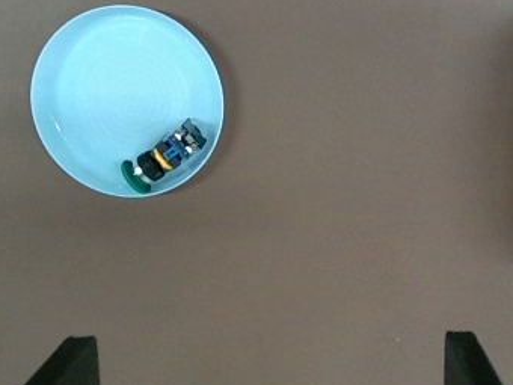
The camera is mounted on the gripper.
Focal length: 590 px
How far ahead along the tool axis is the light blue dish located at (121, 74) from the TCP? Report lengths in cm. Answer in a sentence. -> Along the tool axis, the light blue dish located at (121, 74) sits beyond the tool tip by 40.7 centimeters.
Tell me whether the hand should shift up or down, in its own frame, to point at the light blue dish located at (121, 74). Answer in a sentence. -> In the tool frame, pointing straight at the light blue dish located at (121, 74) requires the gripper to move up.
